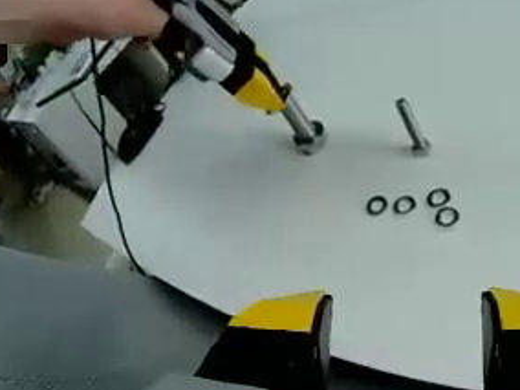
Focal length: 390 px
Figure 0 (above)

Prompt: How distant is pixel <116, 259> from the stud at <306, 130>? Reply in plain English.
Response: The distance is about 13.0 inches.

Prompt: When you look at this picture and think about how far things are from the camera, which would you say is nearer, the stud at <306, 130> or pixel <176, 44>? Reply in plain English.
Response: Pretty sure it's pixel <176, 44>.

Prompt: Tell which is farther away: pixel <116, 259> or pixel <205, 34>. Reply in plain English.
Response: That would be pixel <116, 259>.

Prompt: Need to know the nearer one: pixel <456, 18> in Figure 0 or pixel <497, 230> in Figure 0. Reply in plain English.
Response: Pretty sure it's pixel <497, 230> in Figure 0.

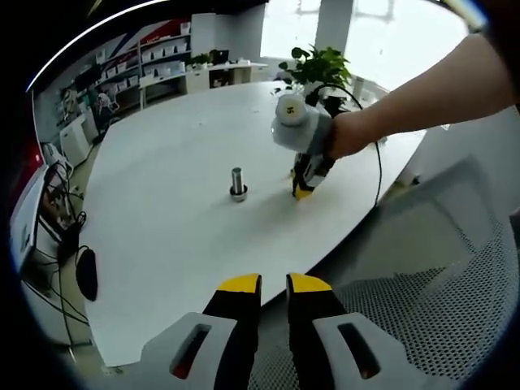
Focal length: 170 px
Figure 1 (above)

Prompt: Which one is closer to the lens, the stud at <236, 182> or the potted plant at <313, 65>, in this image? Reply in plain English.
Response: The nearer one is the stud.

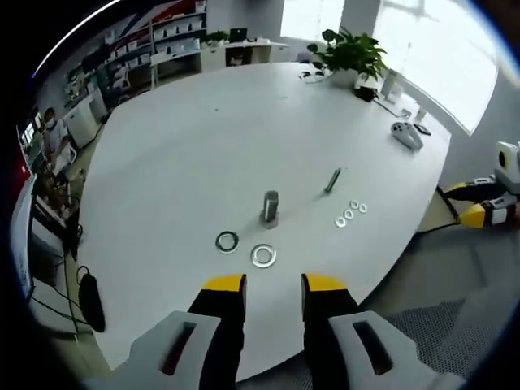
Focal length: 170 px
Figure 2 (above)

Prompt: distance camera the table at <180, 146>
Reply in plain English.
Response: 14.3 inches from the camera.

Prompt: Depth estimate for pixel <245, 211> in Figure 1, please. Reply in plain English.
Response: It's about 12.8 inches away.

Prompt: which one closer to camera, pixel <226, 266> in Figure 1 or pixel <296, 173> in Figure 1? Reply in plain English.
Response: Closer: pixel <226, 266> in Figure 1

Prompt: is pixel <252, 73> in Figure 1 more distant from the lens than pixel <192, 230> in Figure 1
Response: yes

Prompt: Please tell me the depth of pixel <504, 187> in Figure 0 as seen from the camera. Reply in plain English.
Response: Estimated at 9.8 inches.

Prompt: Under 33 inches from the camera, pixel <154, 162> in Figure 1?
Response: yes

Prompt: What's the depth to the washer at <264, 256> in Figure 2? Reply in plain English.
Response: Depth: 9.5 inches.

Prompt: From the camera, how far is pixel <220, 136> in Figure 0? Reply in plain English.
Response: Its depth is about 20.9 inches.

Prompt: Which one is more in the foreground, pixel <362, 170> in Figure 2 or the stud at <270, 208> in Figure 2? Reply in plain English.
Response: Pretty sure it's the stud at <270, 208> in Figure 2.

